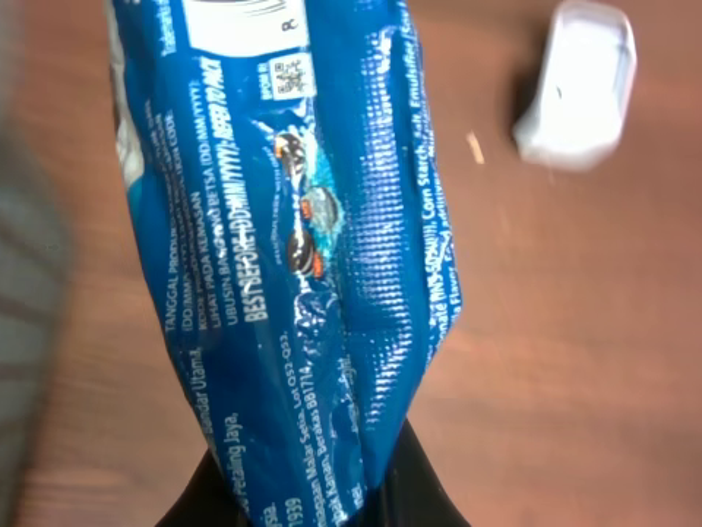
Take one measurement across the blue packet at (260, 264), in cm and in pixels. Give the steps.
True size ≈ 4.4 cm
Opposite edges: (148, 284), (451, 232)
Size in pixels = sqrt((451 - 148)^2 + (284 - 232)^2) = 307 px
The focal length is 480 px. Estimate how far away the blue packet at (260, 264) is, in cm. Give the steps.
Depth = focal length * true size / size in pixels = 480 * 4.4 / 307 = 6.9 cm
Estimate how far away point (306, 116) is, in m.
0.065
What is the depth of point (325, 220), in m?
0.064
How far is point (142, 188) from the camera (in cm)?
6.8
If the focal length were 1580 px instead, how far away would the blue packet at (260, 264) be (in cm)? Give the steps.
Depth = focal length * true size / size in pixels = 1580 * 4.4 / 307 = 22.6 cm
